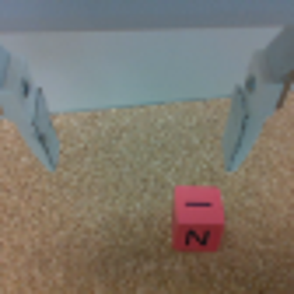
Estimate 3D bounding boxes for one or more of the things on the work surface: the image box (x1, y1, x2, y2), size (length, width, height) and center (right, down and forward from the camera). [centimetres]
1. red letter cube: [172, 186, 224, 252], [3.9, 3.6, 3.6], [3.7, 5.5, 28.2] cm

